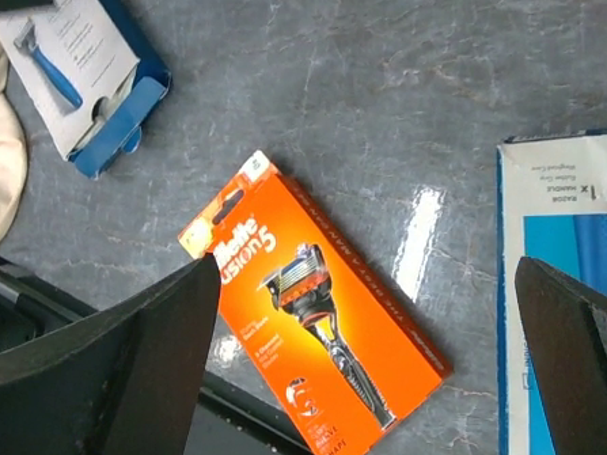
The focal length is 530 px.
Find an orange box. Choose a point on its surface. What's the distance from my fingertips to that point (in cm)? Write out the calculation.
Where the fingertips would meet: pixel (366, 271), depth ≈ 14.9 cm
Orange box: pixel (351, 366), depth ≈ 33.0 cm
Ahead = object depth - fingertip depth = 33.0 - 14.9 = 18.1 cm
Right of the fingertips ≈ -1.2 cm
Down from the fingertips ≈ 8.4 cm
Straight-line distance = sqrt(ahead^2 + right^2 + down^2) = sqrt(18.1^2 + (-1.2)^2 + 8.4^2) = 20.0 cm
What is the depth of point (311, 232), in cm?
34.8
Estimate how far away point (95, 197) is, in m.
0.475
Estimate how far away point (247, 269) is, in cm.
37.0
